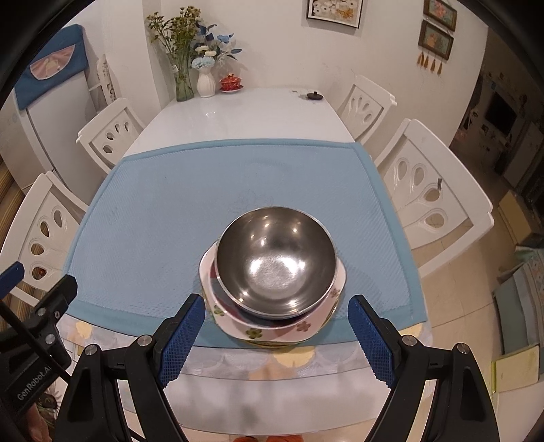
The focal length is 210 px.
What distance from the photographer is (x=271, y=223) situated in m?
0.210

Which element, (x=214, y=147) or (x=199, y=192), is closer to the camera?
(x=199, y=192)

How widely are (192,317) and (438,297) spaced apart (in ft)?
5.084

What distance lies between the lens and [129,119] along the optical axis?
58.9 centimetres

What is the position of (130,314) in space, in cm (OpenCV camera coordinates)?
(-22.1, 11.4, 25.3)

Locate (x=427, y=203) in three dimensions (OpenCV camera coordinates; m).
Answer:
(0.343, -0.084, 0.370)

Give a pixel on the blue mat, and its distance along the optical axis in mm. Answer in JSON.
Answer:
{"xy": [153, 218], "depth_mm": 355}

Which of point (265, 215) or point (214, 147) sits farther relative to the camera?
point (214, 147)

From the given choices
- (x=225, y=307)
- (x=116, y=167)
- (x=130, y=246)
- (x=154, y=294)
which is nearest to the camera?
(x=225, y=307)

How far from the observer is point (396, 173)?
458mm

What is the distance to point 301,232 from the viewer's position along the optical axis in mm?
209

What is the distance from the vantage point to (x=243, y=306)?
16.5 centimetres

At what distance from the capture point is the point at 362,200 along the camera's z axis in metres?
0.386

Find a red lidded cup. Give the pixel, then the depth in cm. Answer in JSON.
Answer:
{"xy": [231, 83], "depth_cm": 72.1}

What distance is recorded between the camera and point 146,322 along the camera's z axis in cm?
24.9

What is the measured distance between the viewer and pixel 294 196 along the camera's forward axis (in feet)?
1.275

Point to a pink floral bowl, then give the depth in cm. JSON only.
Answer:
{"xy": [269, 328], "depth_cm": 17.6}

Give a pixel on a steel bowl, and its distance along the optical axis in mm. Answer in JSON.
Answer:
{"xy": [275, 258], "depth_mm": 213}

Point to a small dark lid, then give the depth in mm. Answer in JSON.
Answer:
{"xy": [313, 95], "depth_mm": 727}

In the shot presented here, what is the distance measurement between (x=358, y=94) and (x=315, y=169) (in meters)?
0.548

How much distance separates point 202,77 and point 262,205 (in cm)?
76.9

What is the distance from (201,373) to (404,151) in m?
0.618
